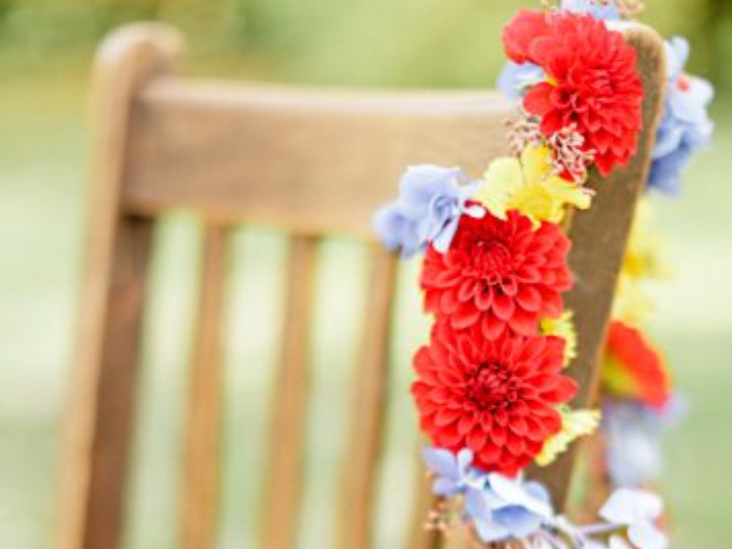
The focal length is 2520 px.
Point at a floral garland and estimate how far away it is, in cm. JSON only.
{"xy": [523, 382], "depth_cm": 101.1}
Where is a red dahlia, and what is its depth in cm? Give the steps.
Pixel: (581, 80)
Edges: (530, 11), (632, 152)
Apparent span = sqrt((632 - 530)**2 + (152 - 11)**2) = 174 px
Actual span ~ 6.9 cm
Distance from the camera = focal length * actual span / apparent span = 2520 * 6.9 / 174 = 99.9 cm
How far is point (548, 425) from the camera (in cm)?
101.9
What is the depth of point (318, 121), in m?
1.23
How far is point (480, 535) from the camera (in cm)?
102.6
